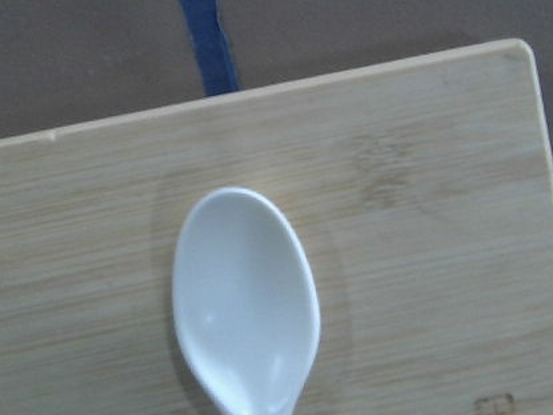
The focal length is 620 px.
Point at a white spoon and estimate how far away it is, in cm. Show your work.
Position in the image: (248, 311)
Edges: (175, 331), (320, 319)
Apparent size = √((320 - 175)² + (331 - 319)²) = 145 px
Actual size ≈ 3.4 cm
Depth = focal length · actual size / apparent size = 620 · 3.4 / 145 = 14.5 cm
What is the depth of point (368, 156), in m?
0.15
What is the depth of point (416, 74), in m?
0.15
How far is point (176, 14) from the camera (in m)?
0.17
